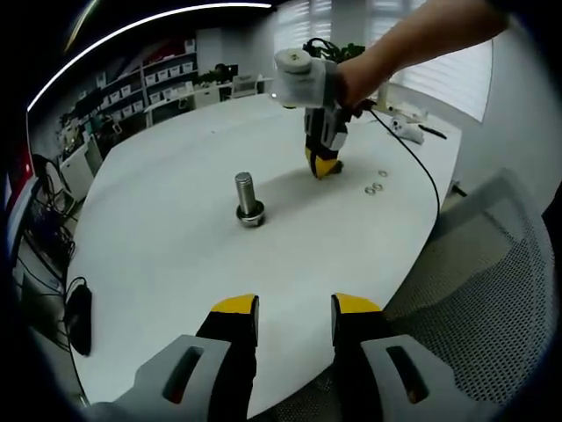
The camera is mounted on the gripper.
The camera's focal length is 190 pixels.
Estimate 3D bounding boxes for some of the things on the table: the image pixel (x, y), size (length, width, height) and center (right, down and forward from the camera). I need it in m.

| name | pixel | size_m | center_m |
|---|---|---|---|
| silver metal bolt | [250, 212] | [0.034, 0.023, 0.069] | [-0.039, -0.010, 0.224] |

